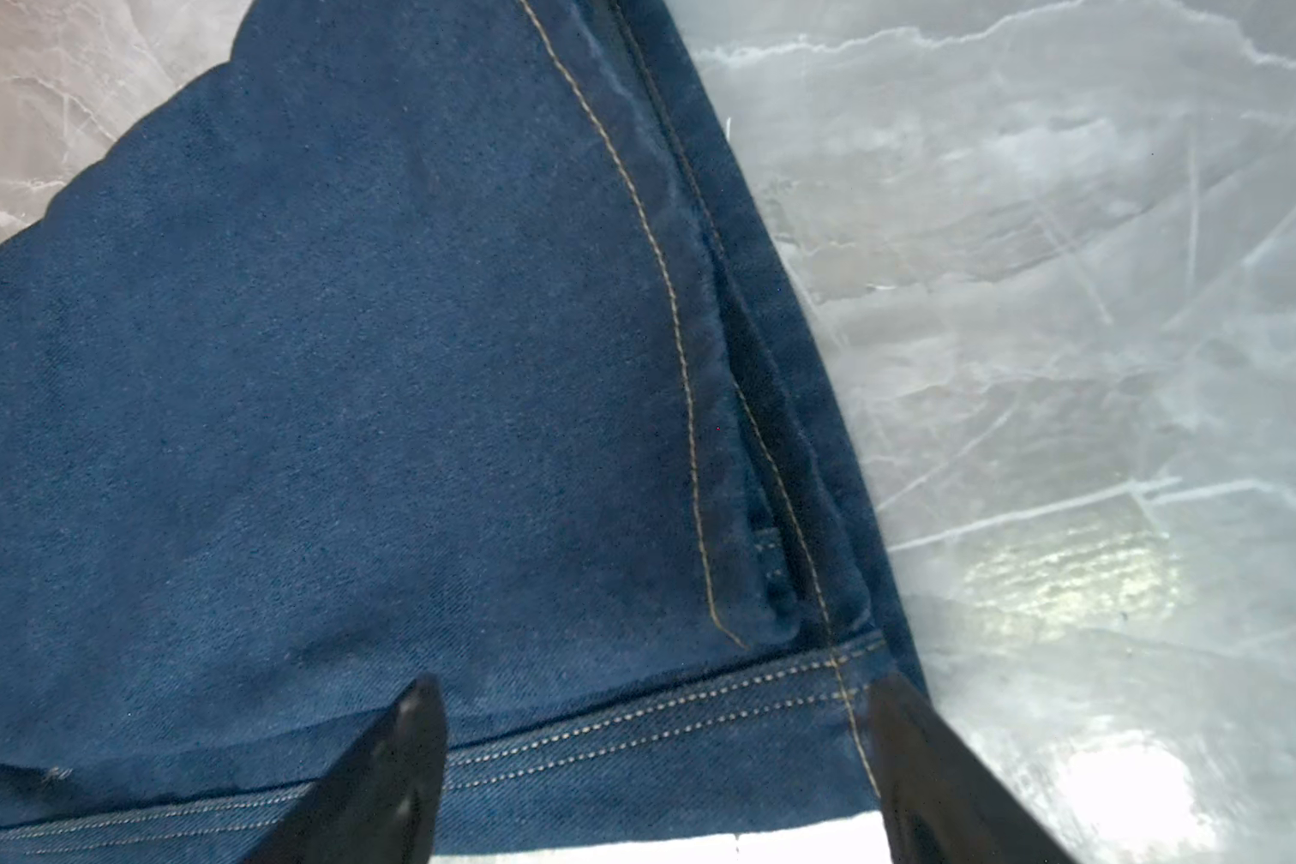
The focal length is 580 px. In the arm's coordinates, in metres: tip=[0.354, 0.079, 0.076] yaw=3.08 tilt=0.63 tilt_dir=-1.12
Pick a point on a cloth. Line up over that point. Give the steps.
Cloth: pixel (375, 399)
Going straight down, the gripper lands at: (717, 610)
Gap right in the image ≈ -0.104 m
Gap up in the image ≈ 0.050 m
Image right, in the arm's axes = (cos(yaw), sin(yaw)) = (cos(3.08), sin(3.08)) = (-0.998, 0.062)
Image up, in the arm's axes = (-sin(yaw), cos(yaw)) = (-0.062, -0.998)
Move = gap right × image right + gap up × image up = -0.104 × (-0.998, 0.062) + 0.050 × (-0.062, -0.998) = (0.101, -0.056) m
New position = tip + move = (0.354, 0.079) + (0.101, -0.056) = (0.455, 0.023) m
Length of the move = √(0.101² + (-0.056)²) = 0.115 m
Lined up before moving (within 0.02 m)? 0.115 ≥ 0.02, so no
